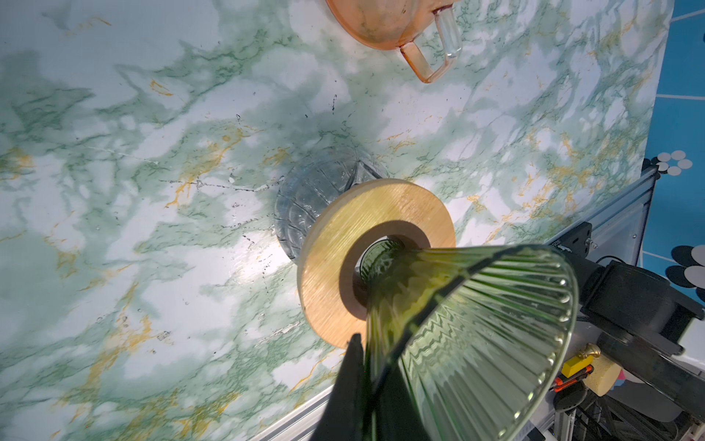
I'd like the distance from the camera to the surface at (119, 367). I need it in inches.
7.8 inches
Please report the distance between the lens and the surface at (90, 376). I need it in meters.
0.192 meters
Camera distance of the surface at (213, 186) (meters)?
0.190 meters
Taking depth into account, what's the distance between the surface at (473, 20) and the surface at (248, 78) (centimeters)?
21.5 centimeters
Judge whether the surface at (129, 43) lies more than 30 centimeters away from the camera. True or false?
false
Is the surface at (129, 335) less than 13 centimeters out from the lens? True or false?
false
